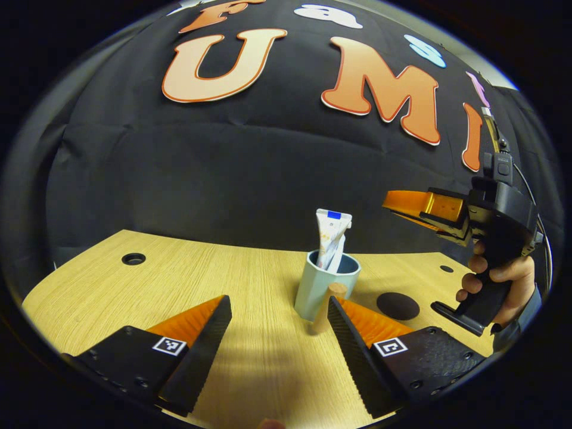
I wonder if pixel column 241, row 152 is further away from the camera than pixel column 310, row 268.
Yes
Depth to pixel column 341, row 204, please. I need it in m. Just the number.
0.467
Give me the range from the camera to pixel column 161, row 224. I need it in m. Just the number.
0.446
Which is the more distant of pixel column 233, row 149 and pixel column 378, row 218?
pixel column 378, row 218
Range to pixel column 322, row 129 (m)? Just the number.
0.392
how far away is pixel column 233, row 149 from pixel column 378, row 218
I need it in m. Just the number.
0.430
